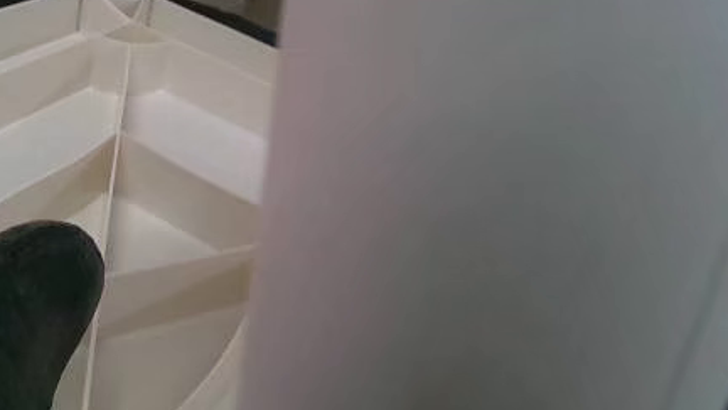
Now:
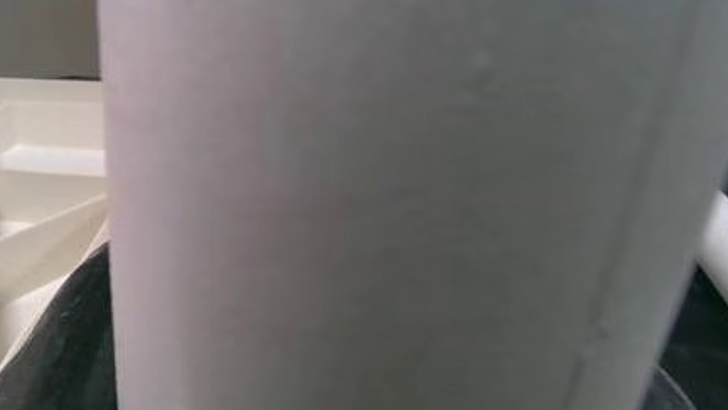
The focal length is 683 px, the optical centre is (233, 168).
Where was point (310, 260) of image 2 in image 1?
out of view
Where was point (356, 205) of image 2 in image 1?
out of view
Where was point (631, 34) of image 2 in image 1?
out of view
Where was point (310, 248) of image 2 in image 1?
out of view
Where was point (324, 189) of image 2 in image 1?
out of view
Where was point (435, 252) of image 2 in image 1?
out of view
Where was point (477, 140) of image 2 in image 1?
out of view
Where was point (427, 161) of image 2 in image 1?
out of view
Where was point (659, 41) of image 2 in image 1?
out of view
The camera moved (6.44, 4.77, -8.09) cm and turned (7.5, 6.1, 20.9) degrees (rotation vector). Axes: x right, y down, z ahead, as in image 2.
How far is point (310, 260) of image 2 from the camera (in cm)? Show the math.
Match in image 1: out of view, so can't triangulate
Estimated depth ≈ 5.1 cm
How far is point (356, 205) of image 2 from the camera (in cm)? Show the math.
Match in image 1: out of view, so can't triangulate
Estimated depth ≈ 4.9 cm
